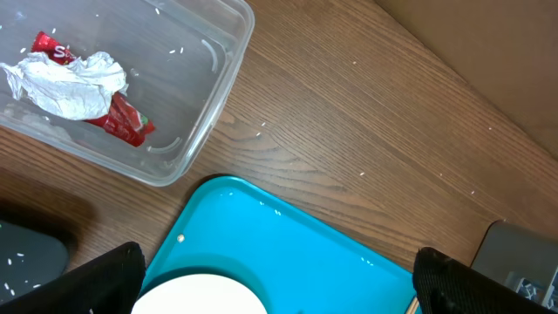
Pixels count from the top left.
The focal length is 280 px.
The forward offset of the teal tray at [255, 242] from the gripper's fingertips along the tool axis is 0.213 m.
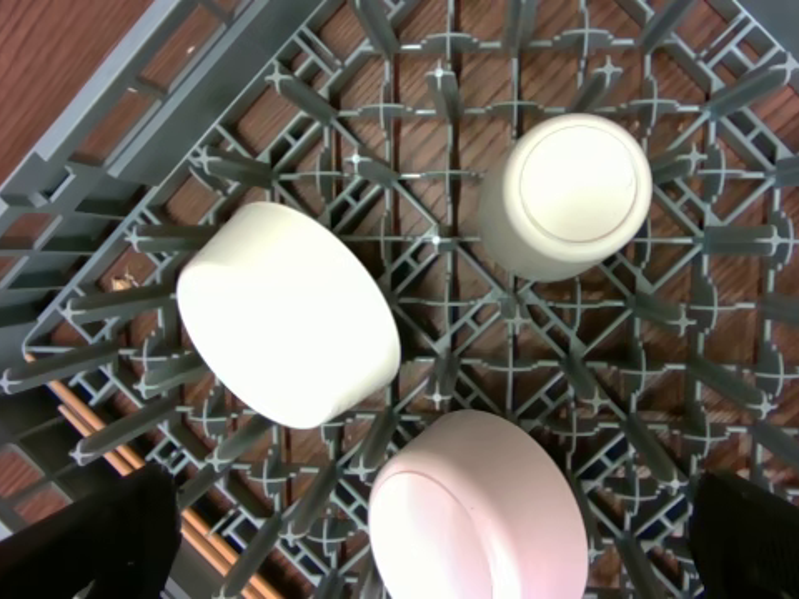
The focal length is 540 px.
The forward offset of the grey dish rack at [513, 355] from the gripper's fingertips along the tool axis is 0.221 m.
